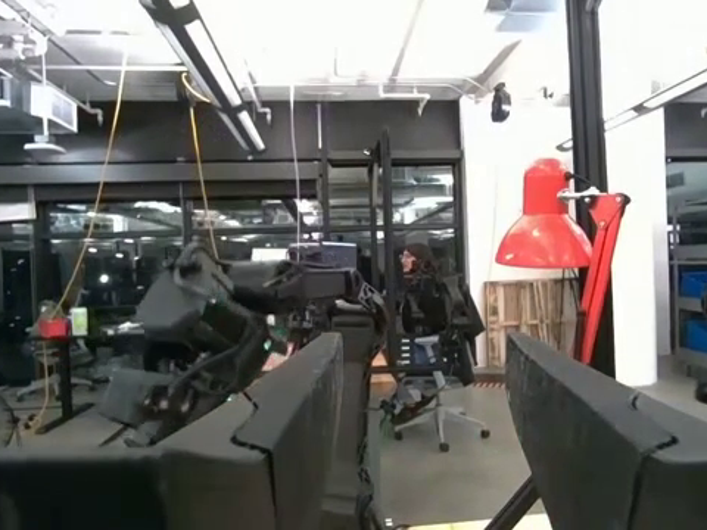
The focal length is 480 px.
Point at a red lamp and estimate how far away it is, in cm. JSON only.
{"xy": [545, 243], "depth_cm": 58.1}
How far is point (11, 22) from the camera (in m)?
3.49
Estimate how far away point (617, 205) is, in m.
0.54
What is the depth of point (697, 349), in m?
4.62
